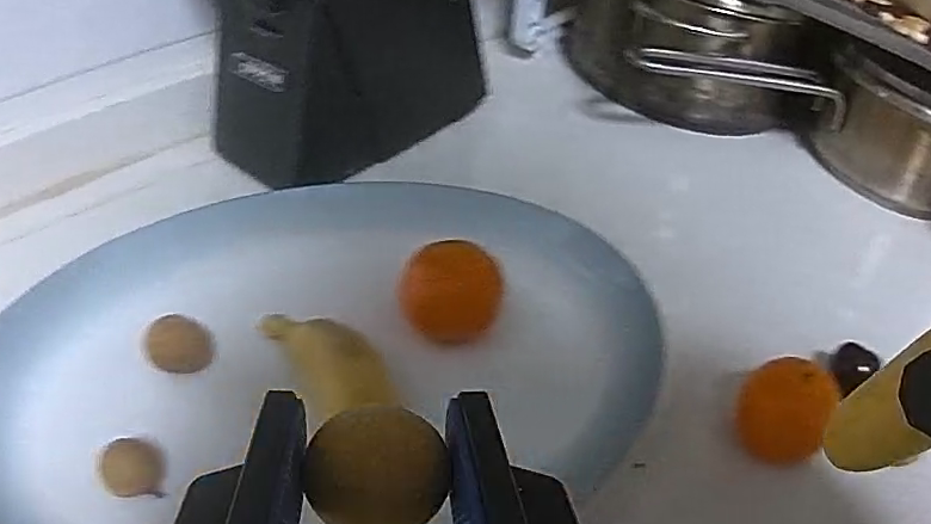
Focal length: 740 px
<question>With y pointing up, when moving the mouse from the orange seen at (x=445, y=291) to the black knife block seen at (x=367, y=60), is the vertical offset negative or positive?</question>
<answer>positive</answer>
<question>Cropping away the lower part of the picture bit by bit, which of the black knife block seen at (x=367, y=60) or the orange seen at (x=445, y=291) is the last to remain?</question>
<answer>the black knife block</answer>
